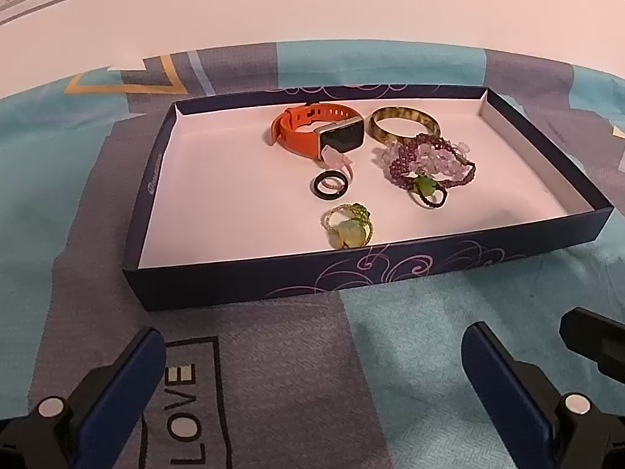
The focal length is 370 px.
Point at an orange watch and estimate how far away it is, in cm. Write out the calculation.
Position in the image: (344, 133)
Opposite edges: (271, 131), (364, 131)
Apparent size = 364 - 271 = 93 px
Real size ≈ 7.1 cm
Distance from the camera = focal length * real size / apparent size = 370 * 7.1 / 93 = 28.2 cm
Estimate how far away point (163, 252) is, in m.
0.200
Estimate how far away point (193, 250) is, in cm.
20.2
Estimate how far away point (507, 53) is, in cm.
39.5
